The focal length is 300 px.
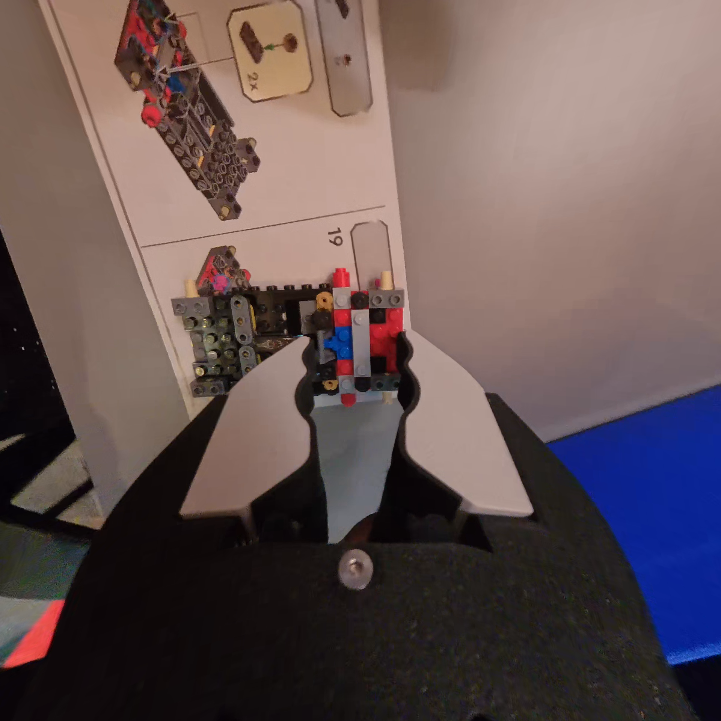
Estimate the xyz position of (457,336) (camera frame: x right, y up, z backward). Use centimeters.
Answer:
(5.0, 1.2, -15.6)

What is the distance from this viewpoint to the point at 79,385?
167mm

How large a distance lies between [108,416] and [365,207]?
0.181m

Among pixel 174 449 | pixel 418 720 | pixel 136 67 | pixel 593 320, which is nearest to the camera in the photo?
pixel 418 720

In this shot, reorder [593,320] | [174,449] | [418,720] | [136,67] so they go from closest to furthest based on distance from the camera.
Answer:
[418,720]
[174,449]
[136,67]
[593,320]

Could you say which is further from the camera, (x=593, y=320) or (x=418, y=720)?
(x=593, y=320)

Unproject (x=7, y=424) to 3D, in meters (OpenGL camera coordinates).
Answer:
(-0.297, -0.054, -0.255)

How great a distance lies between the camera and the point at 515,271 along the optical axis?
14.5 cm

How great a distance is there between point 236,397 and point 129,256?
0.110 meters

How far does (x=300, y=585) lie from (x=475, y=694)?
0.027 metres

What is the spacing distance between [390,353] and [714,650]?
12.8cm

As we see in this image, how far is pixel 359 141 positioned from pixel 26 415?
1.126 ft

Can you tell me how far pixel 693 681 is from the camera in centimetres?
16.1

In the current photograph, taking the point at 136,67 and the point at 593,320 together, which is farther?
the point at 593,320

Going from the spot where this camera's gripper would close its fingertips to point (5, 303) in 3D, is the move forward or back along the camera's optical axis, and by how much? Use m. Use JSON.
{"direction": "forward", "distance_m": 0.022}

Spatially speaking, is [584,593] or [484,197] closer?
[584,593]

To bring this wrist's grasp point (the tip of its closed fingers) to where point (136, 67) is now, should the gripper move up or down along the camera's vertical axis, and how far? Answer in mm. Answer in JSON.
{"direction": "up", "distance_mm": 108}

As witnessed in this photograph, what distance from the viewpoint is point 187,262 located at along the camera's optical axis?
145 mm

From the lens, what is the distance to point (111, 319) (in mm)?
155

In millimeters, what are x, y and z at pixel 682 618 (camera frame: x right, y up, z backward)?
(88, -70, -83)

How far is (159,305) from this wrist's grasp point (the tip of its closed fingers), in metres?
0.102

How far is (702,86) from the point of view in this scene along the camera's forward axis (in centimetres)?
12.2

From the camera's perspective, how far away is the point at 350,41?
0.118 m

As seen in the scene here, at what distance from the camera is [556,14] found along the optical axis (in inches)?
4.56

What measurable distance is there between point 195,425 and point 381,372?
0.089 metres

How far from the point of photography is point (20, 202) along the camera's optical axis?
139mm

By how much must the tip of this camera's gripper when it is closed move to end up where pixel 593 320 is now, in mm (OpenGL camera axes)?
(118, 10, -8)
